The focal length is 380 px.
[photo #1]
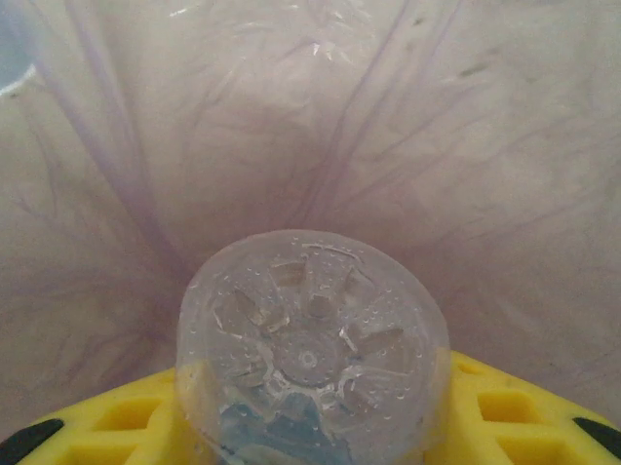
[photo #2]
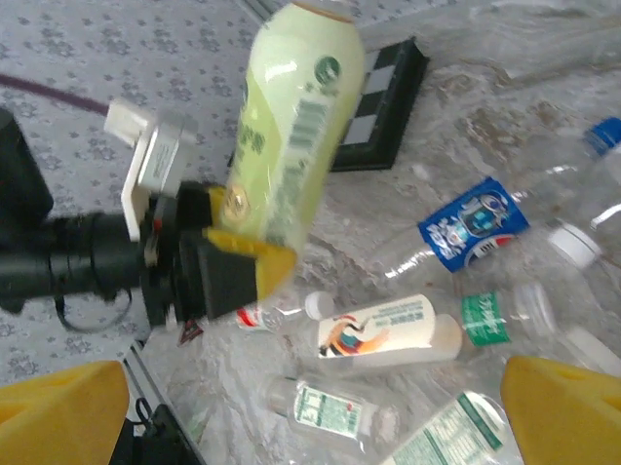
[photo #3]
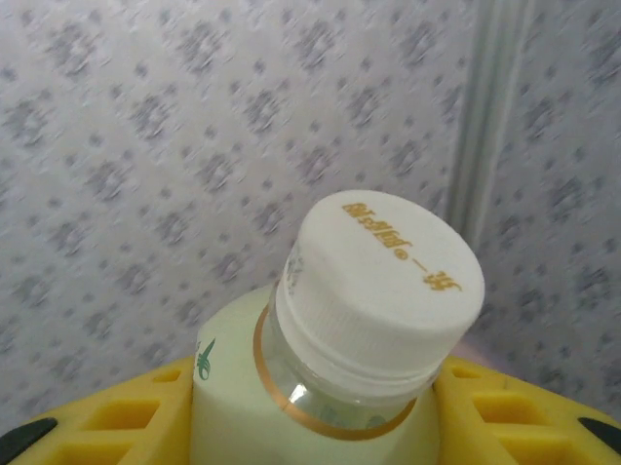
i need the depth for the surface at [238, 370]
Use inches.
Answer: ~2.7 inches
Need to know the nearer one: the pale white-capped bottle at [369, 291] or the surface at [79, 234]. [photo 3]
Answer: the pale white-capped bottle at [369, 291]
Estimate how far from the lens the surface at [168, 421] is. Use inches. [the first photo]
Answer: ~2.5 inches
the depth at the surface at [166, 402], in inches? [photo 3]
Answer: ~2.7 inches
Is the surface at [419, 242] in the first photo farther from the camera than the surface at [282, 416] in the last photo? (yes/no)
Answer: yes
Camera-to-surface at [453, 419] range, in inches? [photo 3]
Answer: ~2.6 inches
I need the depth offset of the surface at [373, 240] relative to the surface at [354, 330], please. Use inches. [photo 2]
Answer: ~4.5 inches
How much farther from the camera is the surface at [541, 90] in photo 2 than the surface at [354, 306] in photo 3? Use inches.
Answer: 13.4 inches
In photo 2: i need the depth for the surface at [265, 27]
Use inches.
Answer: ~7.6 inches
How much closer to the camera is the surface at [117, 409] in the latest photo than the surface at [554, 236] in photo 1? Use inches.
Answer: 2.6 inches
